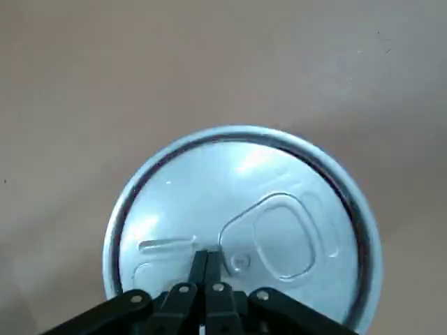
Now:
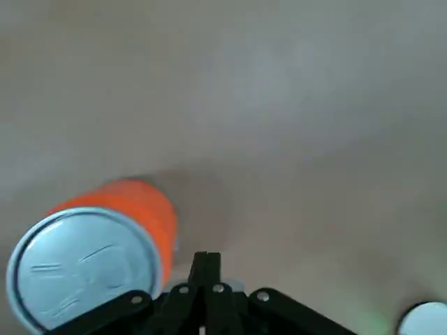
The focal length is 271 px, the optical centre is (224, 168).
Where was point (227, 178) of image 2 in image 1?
[382, 125]
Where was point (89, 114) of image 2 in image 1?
[180, 65]
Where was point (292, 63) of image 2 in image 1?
out of view
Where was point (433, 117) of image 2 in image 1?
out of view
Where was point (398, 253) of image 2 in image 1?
out of view
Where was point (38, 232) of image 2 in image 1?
[149, 180]
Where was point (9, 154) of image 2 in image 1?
[90, 131]
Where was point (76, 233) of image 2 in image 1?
[213, 177]
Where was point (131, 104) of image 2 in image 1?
[233, 43]
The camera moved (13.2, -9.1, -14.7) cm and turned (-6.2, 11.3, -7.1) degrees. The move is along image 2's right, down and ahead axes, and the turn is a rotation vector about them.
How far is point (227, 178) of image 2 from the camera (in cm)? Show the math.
In image 1: (382, 125)
Lens distortion: small
Corrected for the turn = (382, 125) rotated by (6.2, -11.3, 7.1) degrees = (325, 115)
Shift in x = 325 - 227 = 98 px
Pixels from centre = 325 - 224 = 101 px
Depth = (focal length × move right - pixels from centre × move ahead) / shift = (271 × 13.2 - 101 × (-14.7)) / 98 = (3577.2 - (-1484.7)) / 98 = 5061.9 / 98 = 51.7 cm
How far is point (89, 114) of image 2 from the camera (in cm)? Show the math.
In image 1: (180, 65)
Lens distortion: small
Corrected for the turn = (180, 65) rotated by (6.2, -11.3, 7.1) degrees = (136, 15)
Shift in y = 15 - 114 = -99 px
Pixels from centre = 15 - 168 = -153 px
Depth = (focal length × move down - pixels from centre × move ahead) / shift = (271 × (-9.1) - (-153) × (-14.7)) / (-99) = (-2466.1 - 2249.1) / (-99) = -4715.2 / (-99) = 47.6 cm
